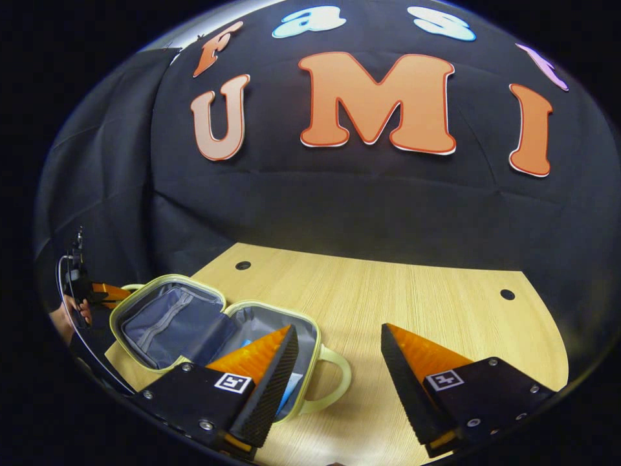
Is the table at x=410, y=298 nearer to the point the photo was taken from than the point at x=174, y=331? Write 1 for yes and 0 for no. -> 0
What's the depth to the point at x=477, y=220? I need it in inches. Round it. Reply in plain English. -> From the lens, the point at x=477, y=220 is about 16 inches away.
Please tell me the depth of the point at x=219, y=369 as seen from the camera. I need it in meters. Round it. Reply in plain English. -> Relative to the camera, the point at x=219, y=369 sits at a depth of 0.08 meters.
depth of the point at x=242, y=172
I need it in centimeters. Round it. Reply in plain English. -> The range from the camera to the point at x=242, y=172 is 57 centimeters.
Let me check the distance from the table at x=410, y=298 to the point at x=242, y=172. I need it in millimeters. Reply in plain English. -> The distance from the table at x=410, y=298 to the point at x=242, y=172 is 605 millimeters.
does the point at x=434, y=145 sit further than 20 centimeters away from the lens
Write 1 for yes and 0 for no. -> 1
